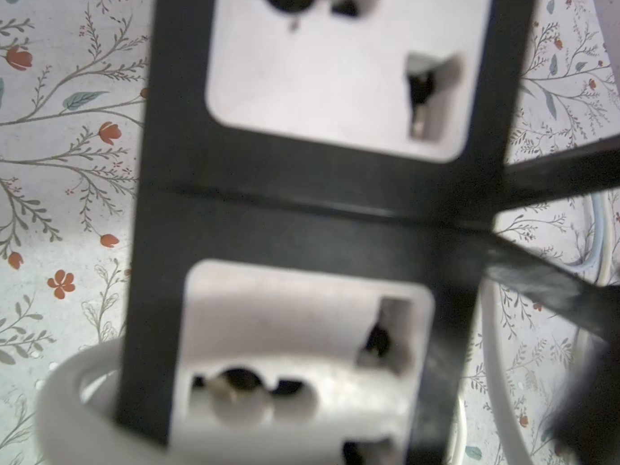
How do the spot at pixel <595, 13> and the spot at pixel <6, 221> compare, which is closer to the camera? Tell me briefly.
The spot at pixel <6, 221>.
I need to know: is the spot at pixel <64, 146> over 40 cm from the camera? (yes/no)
No
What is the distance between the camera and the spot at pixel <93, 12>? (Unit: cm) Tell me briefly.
Close to 19.6 cm.
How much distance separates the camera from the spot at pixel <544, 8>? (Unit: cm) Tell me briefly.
42.5 cm.
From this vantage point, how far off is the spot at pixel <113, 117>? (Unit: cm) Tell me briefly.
Somewhere near 19.6 cm.
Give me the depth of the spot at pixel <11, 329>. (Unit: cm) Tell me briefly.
Estimated at 15.9 cm.
